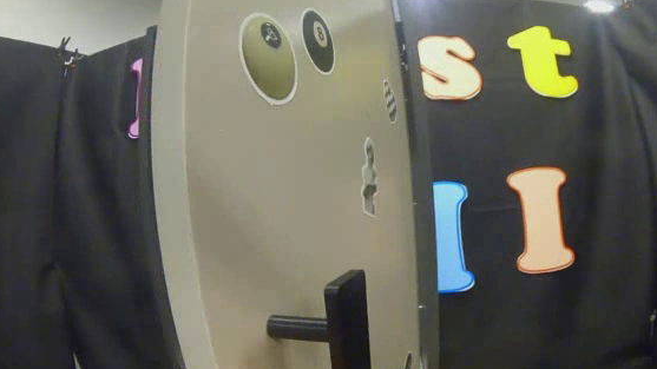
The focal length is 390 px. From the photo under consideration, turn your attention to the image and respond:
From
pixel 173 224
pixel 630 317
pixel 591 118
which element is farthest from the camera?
pixel 591 118

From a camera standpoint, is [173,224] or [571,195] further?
[571,195]

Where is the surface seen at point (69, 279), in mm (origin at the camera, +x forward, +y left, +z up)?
(835, 728, -256)

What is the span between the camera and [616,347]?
0.71 metres

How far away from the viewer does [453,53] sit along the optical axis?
99.0 centimetres

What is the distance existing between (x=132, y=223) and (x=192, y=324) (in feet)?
3.03

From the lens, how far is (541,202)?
88.2 cm

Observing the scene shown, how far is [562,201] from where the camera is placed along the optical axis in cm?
87.1

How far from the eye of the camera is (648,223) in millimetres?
718

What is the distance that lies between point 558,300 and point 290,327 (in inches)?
38.60

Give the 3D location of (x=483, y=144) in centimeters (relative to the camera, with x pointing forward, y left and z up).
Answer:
(93.4, -40.2, 13.3)

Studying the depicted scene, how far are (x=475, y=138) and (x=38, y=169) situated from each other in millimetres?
1261

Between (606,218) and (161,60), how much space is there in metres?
1.08

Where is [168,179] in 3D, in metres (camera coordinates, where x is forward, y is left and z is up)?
(0.101, 0.046, 0.003)

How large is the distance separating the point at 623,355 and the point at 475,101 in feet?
2.95

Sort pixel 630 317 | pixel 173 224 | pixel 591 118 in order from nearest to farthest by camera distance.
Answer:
pixel 173 224
pixel 630 317
pixel 591 118

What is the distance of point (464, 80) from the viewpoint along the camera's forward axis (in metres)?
0.97

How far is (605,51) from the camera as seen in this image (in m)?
0.90

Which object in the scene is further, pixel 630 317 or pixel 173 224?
pixel 630 317

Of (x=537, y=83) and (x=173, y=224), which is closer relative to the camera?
(x=173, y=224)

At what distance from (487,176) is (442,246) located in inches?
9.58

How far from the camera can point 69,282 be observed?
2.734ft

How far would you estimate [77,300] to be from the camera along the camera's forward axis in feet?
2.71
